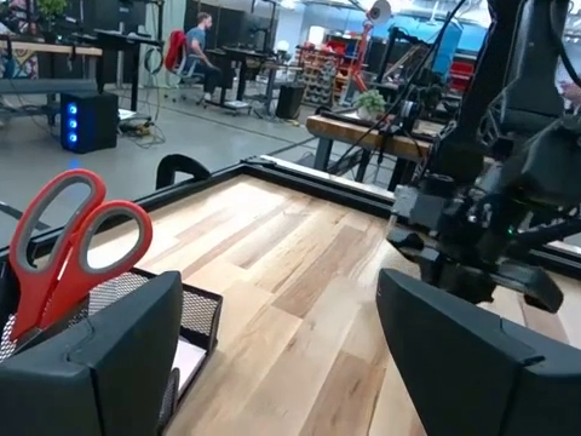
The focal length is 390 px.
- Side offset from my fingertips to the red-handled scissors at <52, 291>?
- Left by 12.3 centimeters.
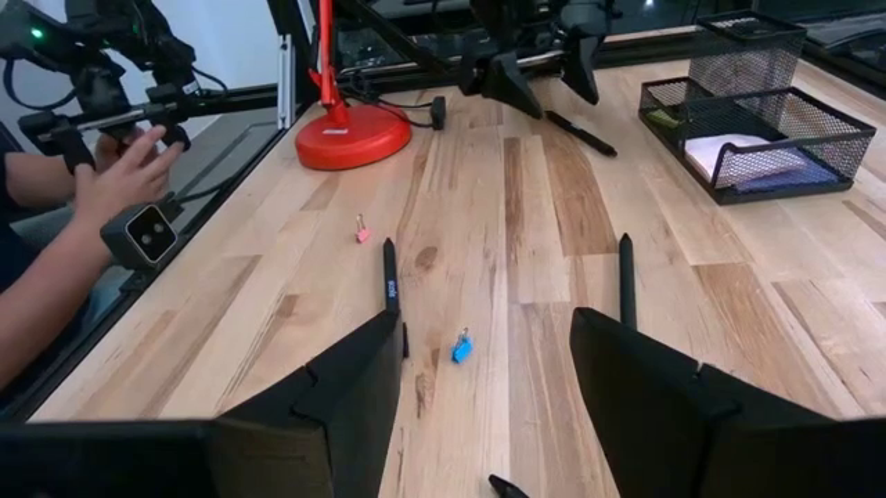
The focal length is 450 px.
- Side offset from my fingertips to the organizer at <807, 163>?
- Right by 28.9 centimeters.
